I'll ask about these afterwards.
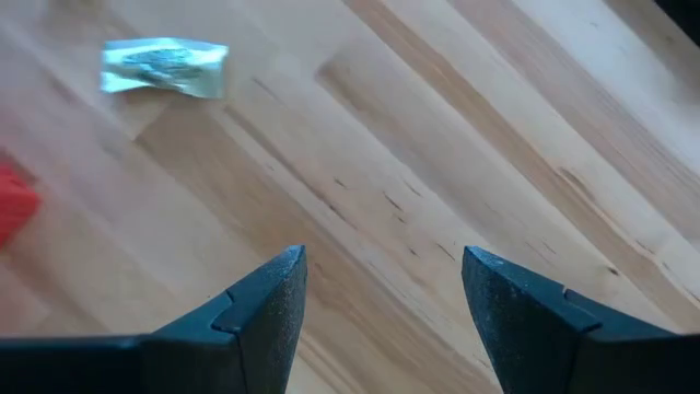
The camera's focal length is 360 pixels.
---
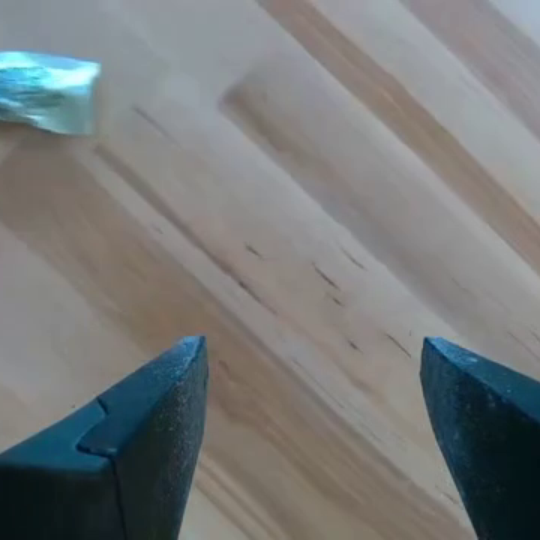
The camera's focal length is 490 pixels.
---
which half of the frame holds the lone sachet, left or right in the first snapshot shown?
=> Left.
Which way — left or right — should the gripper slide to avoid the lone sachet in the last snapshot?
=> Right.
